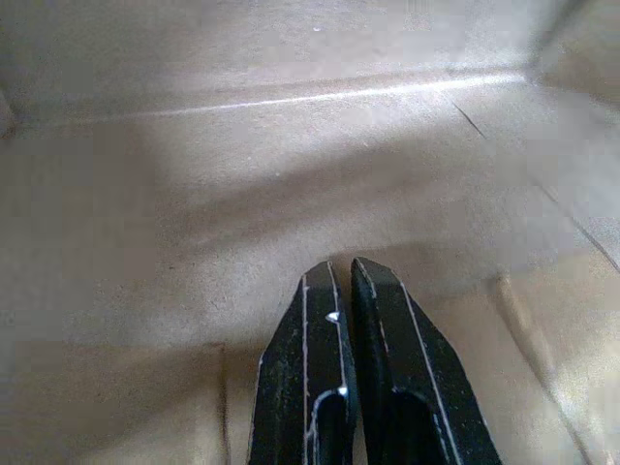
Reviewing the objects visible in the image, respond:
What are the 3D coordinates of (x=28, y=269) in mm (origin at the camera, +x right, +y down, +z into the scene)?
(-71, 10, 97)

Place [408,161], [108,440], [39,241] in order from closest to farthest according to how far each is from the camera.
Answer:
[108,440]
[39,241]
[408,161]

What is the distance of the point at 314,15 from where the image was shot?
131mm

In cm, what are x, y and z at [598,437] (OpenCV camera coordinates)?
(6.7, 4.7, 8.7)

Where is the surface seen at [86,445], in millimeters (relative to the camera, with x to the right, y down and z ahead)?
(-42, 41, 73)

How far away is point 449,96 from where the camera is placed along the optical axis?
0.172 metres

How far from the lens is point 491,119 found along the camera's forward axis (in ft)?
0.543

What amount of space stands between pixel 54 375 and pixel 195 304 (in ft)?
0.106

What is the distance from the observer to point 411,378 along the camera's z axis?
0.205 feet

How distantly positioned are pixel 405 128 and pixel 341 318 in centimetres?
10.3

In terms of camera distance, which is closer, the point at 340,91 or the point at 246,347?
the point at 246,347

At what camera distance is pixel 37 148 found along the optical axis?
0.394 feet

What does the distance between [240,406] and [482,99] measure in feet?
0.543

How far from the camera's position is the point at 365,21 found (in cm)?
13.6

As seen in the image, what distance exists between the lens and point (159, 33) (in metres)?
0.112

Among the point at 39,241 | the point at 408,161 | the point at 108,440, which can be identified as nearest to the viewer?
the point at 108,440

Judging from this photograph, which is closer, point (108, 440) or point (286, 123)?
point (108, 440)

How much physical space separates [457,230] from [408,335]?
0.210 feet

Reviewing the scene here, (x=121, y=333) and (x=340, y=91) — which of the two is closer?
(x=121, y=333)

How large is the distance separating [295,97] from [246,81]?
0.022 m

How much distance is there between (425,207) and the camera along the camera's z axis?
4.99 inches

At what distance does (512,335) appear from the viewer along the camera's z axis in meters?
0.100

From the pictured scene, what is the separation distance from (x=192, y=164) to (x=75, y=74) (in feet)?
0.144
